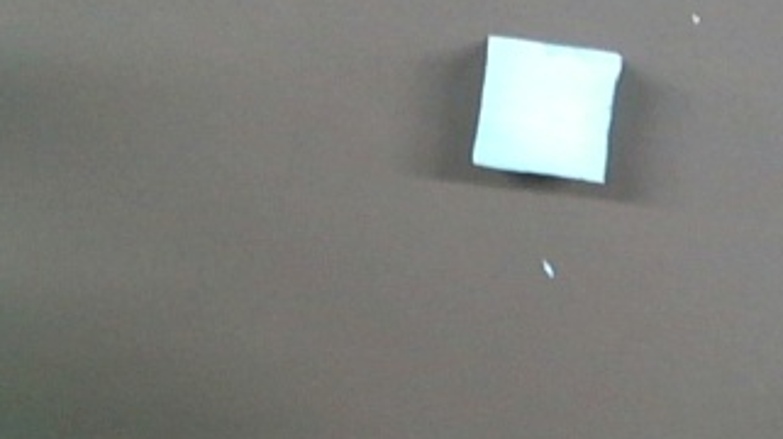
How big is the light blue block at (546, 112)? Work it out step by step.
Real span ≈ 6.4 cm
Edge pixels: (538, 175), (556, 44)
Span in pixels = √((556 − 538)² + (175 − 44)²) = 132 px
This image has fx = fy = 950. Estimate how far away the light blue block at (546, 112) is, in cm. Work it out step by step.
Distance from the camera = focal length × real span ÷ span in pixels = 950 × 6.4 ÷ 132 = 46.1 cm
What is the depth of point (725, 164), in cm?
48.5
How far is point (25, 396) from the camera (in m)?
0.539
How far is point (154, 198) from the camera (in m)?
0.507
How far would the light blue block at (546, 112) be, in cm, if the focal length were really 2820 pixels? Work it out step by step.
Distance from the camera = focal length × real span ÷ span in pixels = 2820 × 6.4 ÷ 132 = 136.7 cm
